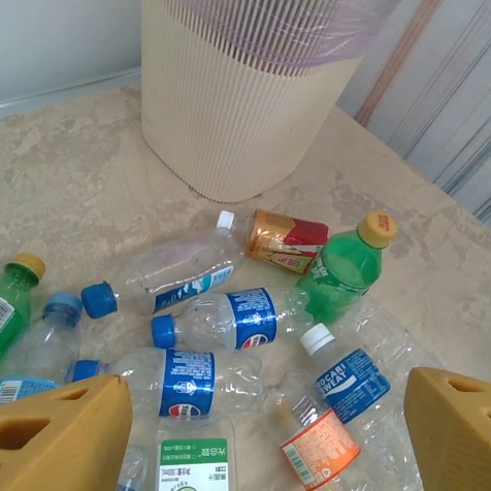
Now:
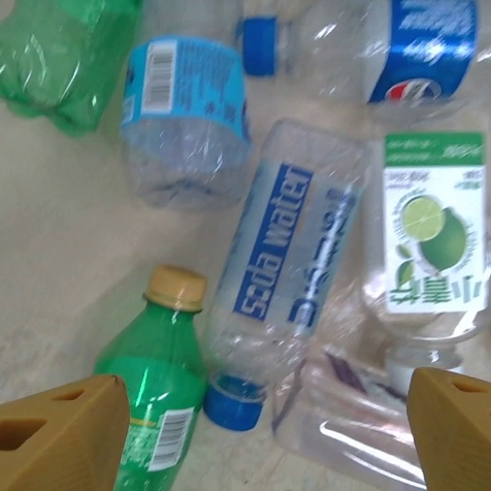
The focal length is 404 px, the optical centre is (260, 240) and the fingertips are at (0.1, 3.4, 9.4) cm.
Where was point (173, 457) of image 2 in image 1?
out of view
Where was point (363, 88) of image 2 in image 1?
[155, 407]
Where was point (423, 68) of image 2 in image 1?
[186, 397]
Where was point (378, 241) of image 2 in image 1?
out of view
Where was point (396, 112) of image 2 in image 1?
[177, 424]
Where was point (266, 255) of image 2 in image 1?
out of view
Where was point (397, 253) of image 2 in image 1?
out of view
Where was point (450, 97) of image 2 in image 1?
[207, 415]
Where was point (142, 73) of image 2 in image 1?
out of view
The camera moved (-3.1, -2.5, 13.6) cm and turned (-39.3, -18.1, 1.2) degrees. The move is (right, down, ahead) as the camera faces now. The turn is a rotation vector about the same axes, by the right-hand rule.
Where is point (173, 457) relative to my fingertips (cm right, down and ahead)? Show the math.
Same point in image 1: out of view, so can't triangulate
Depth ≈ 20.0 cm
Right of the camera ≈ -4.4 cm
Down from the camera ≈ 10.9 cm
Offset = (right, down, depth) − fingertips = (-4.4, 10.9, 20.0) − (0.1, 3.4, 9.4) = (-4.5, 7.5, 10.6) cm
Would closing now pinch that exact spot? no
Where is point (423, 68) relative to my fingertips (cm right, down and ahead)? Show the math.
Same point in image 1: (186, 397)
Lens distortion: small
Corrected for the turn = (186, 397) rotated by (39.3, 18.1, -1.2) degrees = (320, 106)
Shift in x = 320 − 423 = -103 px
Pixels from centre = 320 − 260 = 60 px
Depth = (focal length × move right − pixels from centre × move ahead) ÷ shift = (404 × (-3.1) − 60 × 13.6) ÷ (-103) = (-1252.4 − 816) ÷ (-103) = -2068.4 ÷ (-103) = 20.1 cm
Right of the camera ≈ 8.2 cm
Down from the camera ≈ -8.7 cm
Offset = (right, down, depth) − fingertips = (8.2, -8.7, 20.1) − (0.1, 3.4, 9.4) = (8.1, -12.1, 10.7) cm
Would closing now pinch that exact spot? no
